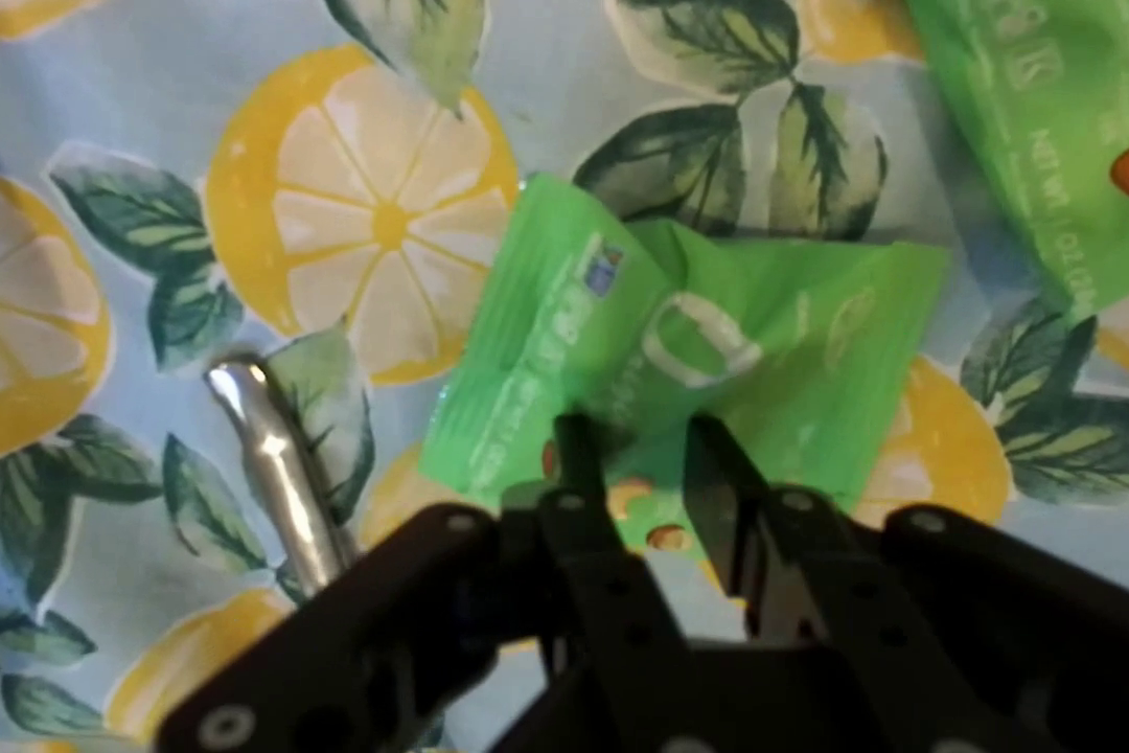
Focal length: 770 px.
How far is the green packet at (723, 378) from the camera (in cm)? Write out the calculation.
Physical size ≈ 8.8 cm
Edges: (471, 331), (894, 410)
Apparent size = √((894 − 471)² + (410 − 331)²) = 430 px
Depth = focal length × physical size / apparent size = 770 × 8.8 / 430 = 15.8 cm
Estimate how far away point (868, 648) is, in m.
0.09
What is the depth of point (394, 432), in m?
0.20
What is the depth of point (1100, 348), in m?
0.16
